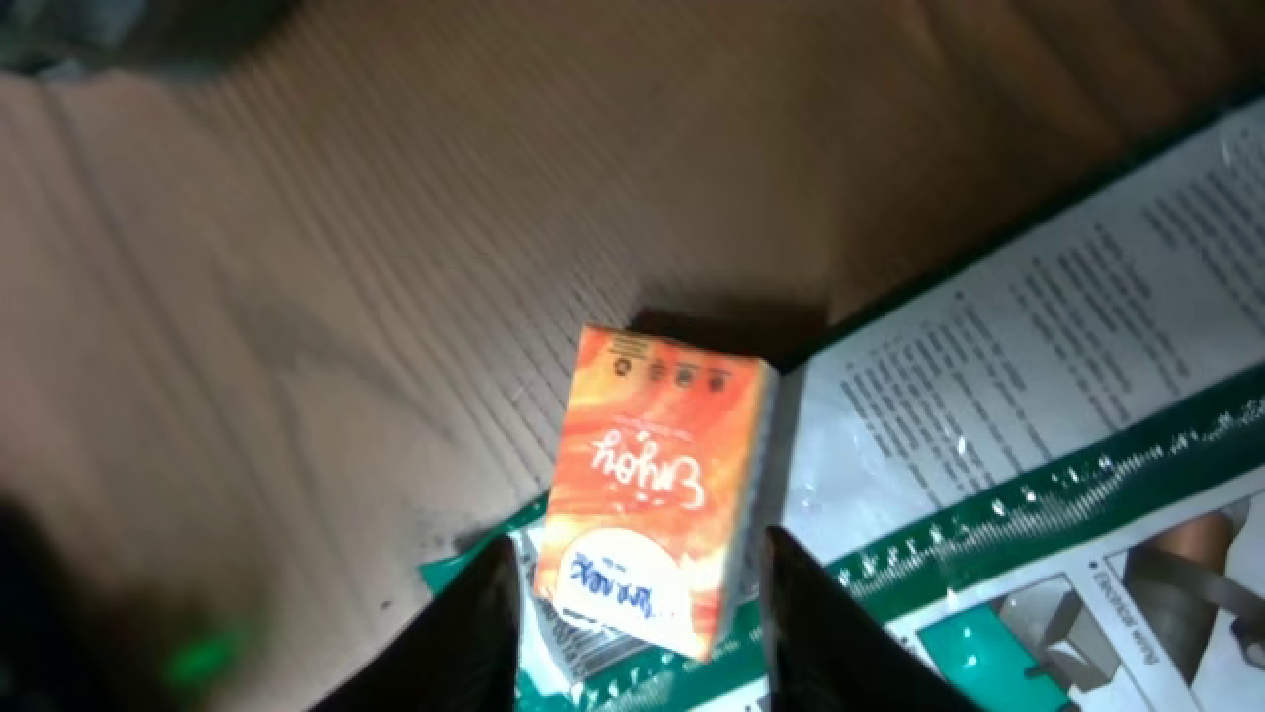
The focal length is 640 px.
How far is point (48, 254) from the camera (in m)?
0.27
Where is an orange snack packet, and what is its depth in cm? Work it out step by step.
Position in the image: (647, 515)
Edges: (624, 632), (681, 347)
Size in pixels = sqrt((681 - 624)^2 + (632 - 347)^2) = 291 px
Real size ≈ 7.3 cm
Distance from the camera = focal length * real size / size in pixels = 640 * 7.3 / 291 = 16.1 cm
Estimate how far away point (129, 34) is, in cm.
19.7
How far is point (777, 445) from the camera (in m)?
0.18
